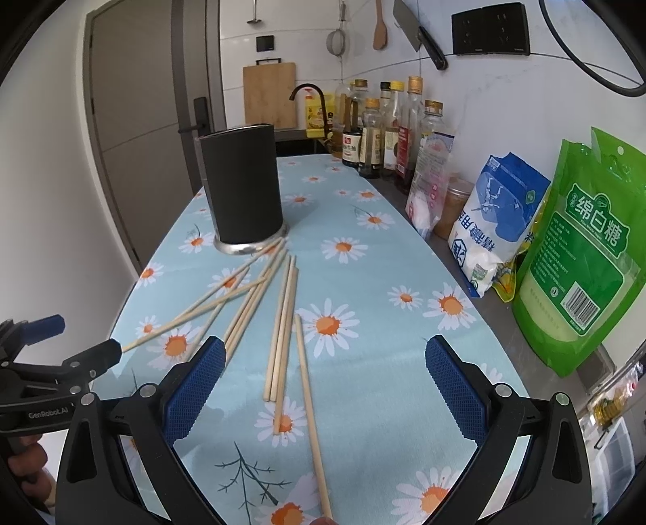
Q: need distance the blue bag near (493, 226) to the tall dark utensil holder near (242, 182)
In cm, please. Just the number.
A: 30.3
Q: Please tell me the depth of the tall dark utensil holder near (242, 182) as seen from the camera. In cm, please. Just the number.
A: 28.2
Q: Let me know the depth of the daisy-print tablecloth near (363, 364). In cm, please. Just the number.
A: 20.0
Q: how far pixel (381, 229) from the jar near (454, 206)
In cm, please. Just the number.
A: 12.0
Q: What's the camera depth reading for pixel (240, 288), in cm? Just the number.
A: 27.3
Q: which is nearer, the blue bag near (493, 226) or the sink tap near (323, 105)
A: blue bag
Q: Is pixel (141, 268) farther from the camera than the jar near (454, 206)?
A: yes
